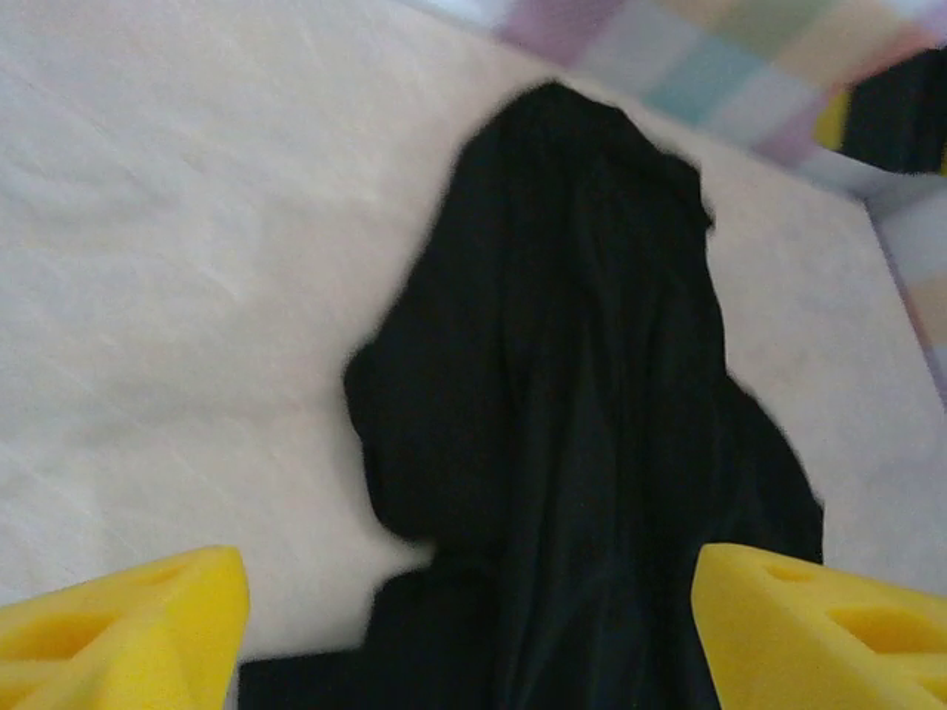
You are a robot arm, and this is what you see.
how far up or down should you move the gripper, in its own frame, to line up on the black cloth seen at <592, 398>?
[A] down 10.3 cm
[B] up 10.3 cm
A
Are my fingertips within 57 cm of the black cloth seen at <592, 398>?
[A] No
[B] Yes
B
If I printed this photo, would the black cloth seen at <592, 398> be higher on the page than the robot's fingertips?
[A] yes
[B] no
A
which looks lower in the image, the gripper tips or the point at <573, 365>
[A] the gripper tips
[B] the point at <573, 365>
A
